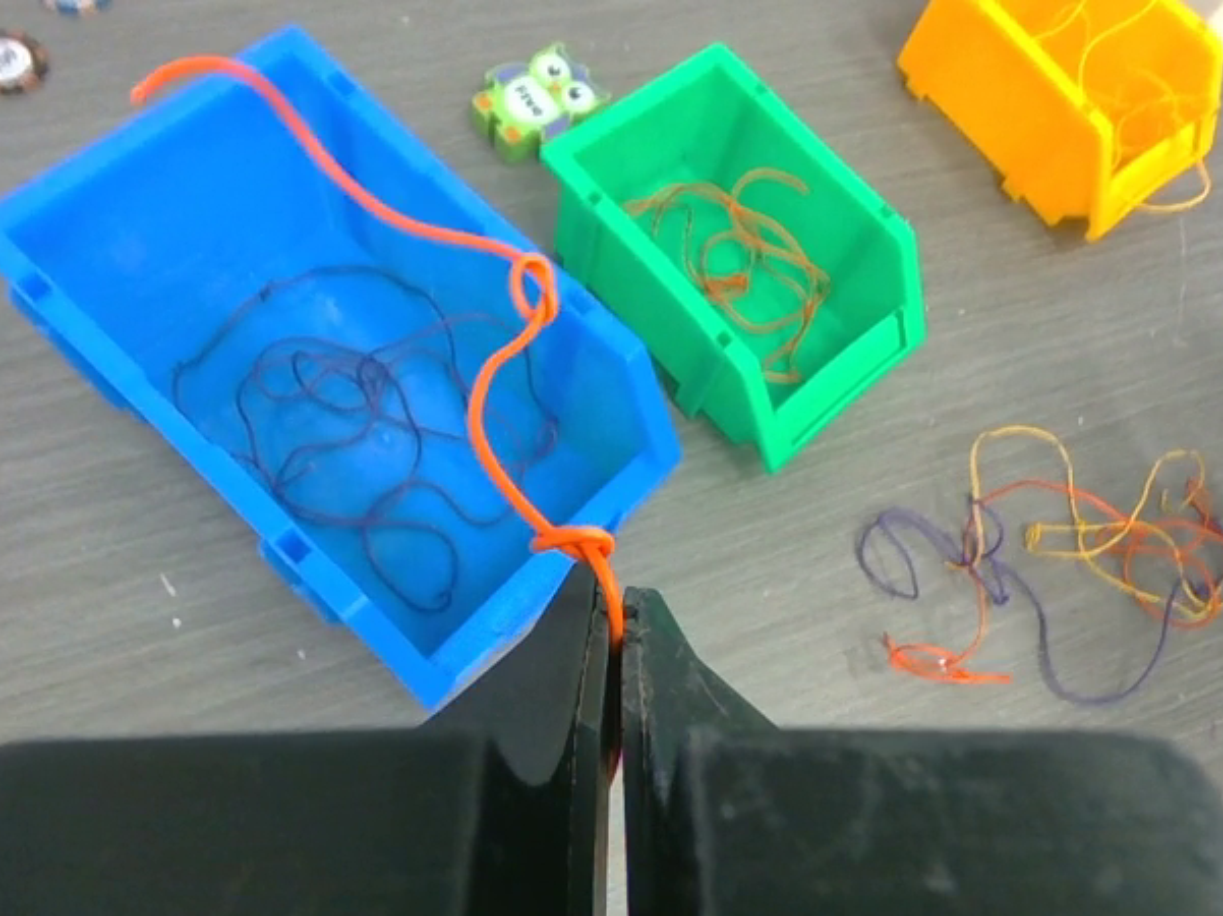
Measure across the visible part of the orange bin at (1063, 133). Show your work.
Actual size ≈ 15.6 cm
Edge pixels: (949, 120), (1215, 120)
Apparent size = 1215 − 949 = 266 px
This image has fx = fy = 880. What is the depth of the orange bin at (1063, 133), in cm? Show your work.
Distance = focal length × actual size ÷ apparent size = 880 × 15.6 ÷ 266 = 51.6 cm
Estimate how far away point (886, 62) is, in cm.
56.3
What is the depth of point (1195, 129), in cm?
52.7
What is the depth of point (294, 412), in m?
0.420
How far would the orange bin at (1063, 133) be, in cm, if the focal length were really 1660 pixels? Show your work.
Distance = focal length × actual size ÷ apparent size = 1660 × 15.6 ÷ 266 = 97.4 cm
